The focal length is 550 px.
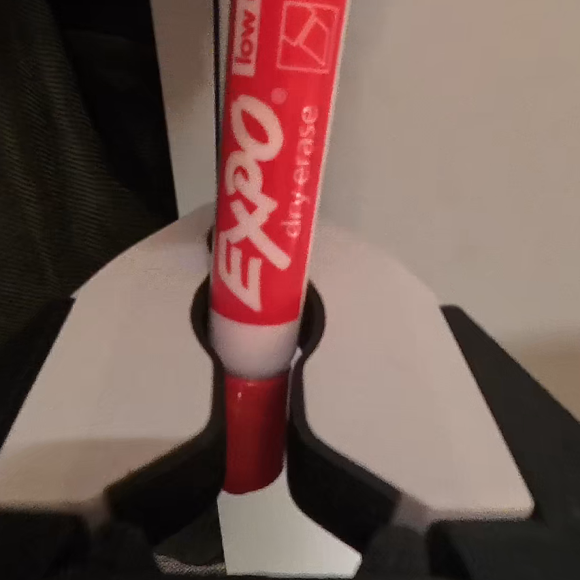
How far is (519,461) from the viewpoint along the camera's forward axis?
0.243 feet

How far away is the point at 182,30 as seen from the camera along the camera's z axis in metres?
0.17

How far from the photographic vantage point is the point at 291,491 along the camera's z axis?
0.08m

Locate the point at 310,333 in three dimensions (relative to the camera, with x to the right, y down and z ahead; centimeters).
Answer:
(0.3, 0.8, 10.6)

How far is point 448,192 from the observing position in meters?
0.19

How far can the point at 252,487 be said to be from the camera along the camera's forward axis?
10.7 cm

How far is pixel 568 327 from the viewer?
8.29 inches

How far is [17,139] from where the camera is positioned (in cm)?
23.2

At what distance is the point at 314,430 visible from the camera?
0.248ft

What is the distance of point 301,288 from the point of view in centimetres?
9.3
